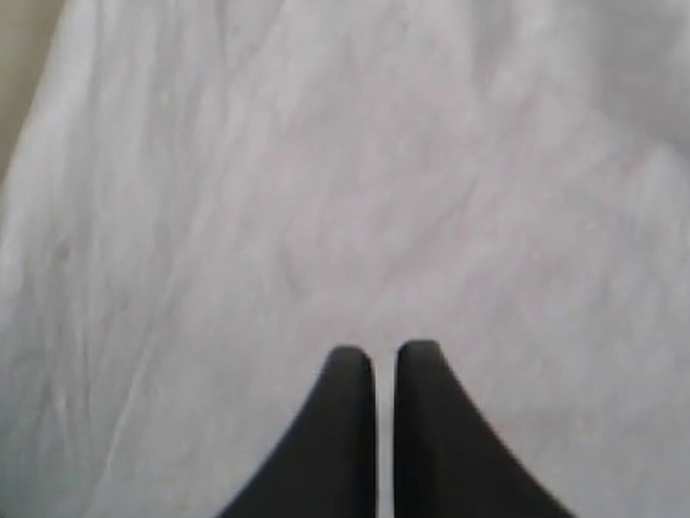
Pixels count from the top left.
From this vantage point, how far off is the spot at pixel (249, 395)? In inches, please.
I'd say 11.1 in.
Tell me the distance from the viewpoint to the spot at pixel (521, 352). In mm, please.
It's about 239 mm away.
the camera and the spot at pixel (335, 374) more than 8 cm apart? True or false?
true
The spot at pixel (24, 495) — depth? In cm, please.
It's roughly 32.5 cm from the lens.
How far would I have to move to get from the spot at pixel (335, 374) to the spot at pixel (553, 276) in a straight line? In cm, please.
It comes to 14.2 cm.
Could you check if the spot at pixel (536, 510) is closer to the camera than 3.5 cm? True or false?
false
